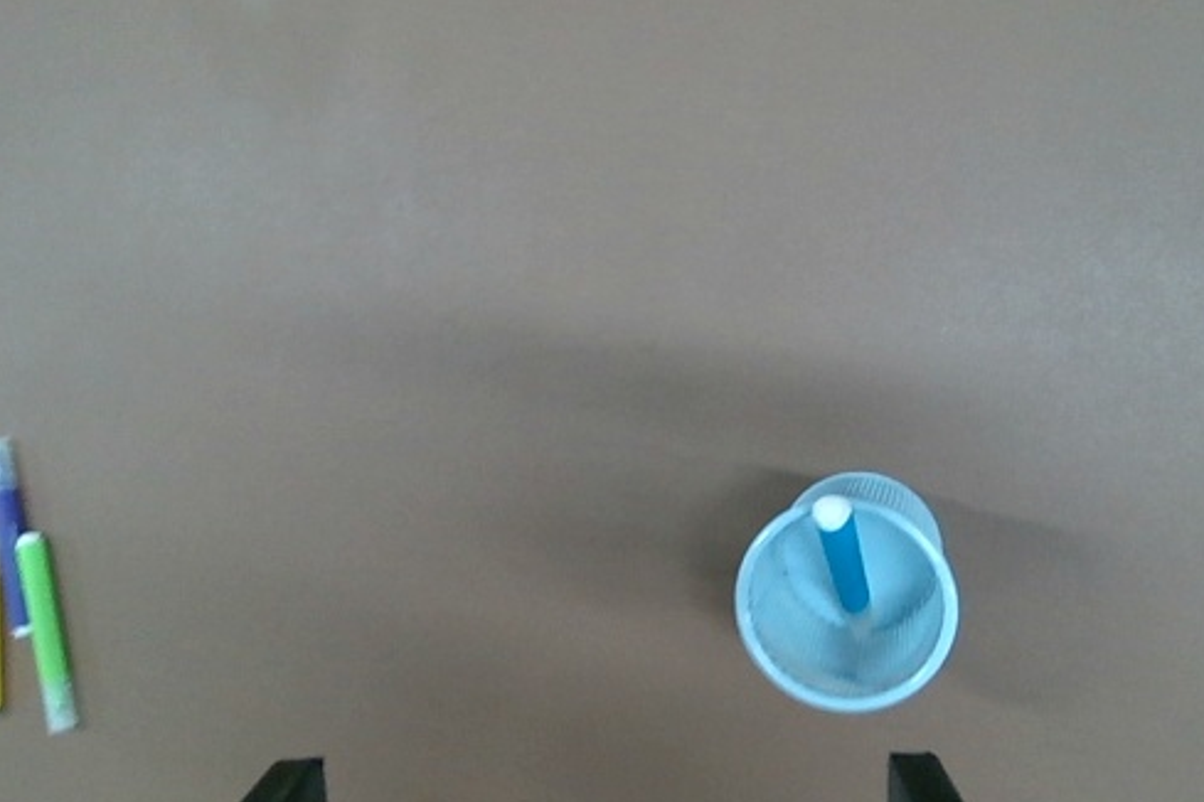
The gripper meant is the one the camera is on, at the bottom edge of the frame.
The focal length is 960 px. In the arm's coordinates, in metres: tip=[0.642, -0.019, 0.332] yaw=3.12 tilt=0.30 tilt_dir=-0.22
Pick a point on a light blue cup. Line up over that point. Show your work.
Light blue cup: at (845, 591)
Going straight down, the gripper lands at: (838, 505)
Gap right in the picture ≈ 0.008 m
Gap up in the picture ≈ -0.035 m
Picture right, in the arm's axes = (cos(yaw), sin(yaw)) = (cos(3.12), sin(3.12)) = (-1.000, 0.022)
Picture up, in the arm's axes = (-sin(yaw), cos(yaw)) = (-0.022, -1.000)
Move = gap right × picture right + gap up × picture up = 0.008 × (-1.000, 0.022) + (-0.035) × (-0.022, -1.000) = (-0.007, 0.035) m
New position = tip + move = (0.642, -0.019) + (-0.007, 0.035) = (0.635, 0.016) m
Length of the move = √((-0.007)² + 0.035²) = 0.036 m
Lined up already (within 0.02 m)? 0.036 ≥ 0.02, so no
